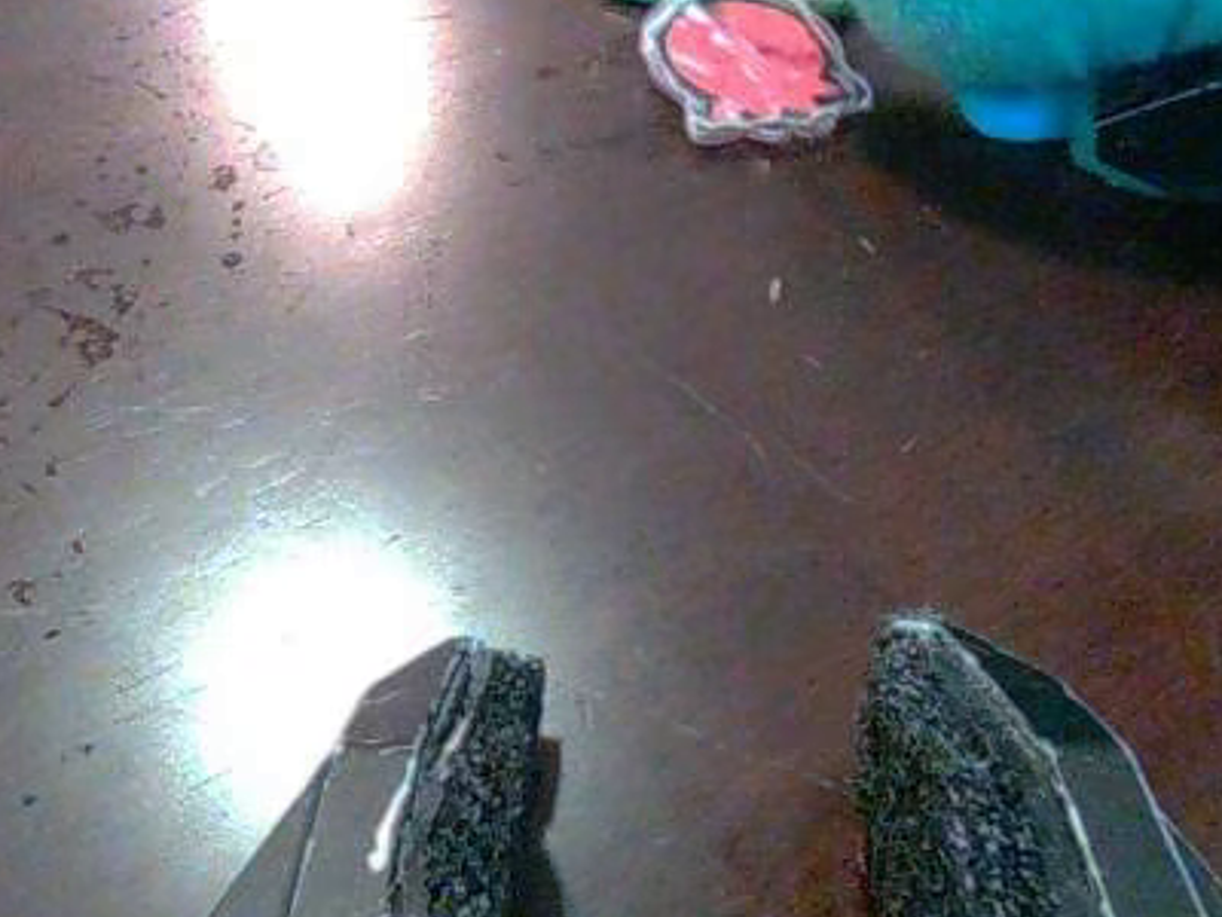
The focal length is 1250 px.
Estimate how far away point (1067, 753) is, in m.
0.08
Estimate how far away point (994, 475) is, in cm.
14.0
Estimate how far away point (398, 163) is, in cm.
16.5
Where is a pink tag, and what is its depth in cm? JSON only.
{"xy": [756, 68], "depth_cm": 17.8}
